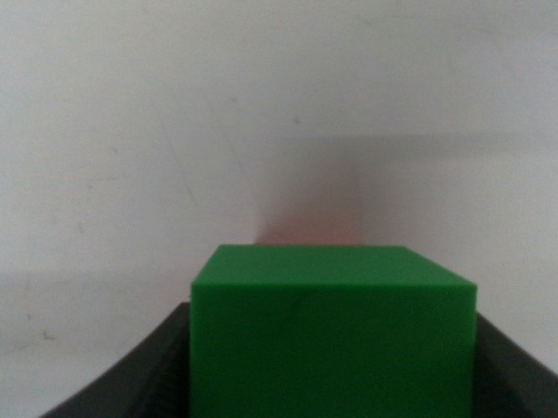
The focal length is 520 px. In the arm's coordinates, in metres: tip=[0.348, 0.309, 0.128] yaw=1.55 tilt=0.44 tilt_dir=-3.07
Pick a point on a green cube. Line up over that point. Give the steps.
Green cube: pixel (331, 337)
Going straight down, the gripper lands at: (319, 348)
Offset right in the image ≈ 0.002 m
Offset up in the image ≈ 0.005 m
Image right, in the arm's axes = (cos(yaw), sin(yaw)) = (cos(1.55), sin(1.55)) = (0.021, 1.000)
Image up, in the arm's axes = (-sin(yaw), cos(yaw)) = (-1.000, 0.021)
Move = offset right · image right + offset up · image up = 0.002 · (0.021, 1.000) + 0.005 · (-1.000, 0.021) = (-0.005, 0.002) m
Target = tip + move = (0.348, 0.309) + (-0.005, 0.002) = (0.343, 0.311) m
Length of the move = √((-0.005)² + 0.002²) = 0.005 m
Lined up before the move (within 0.02 m)? 0.005 < 0.02, so yes
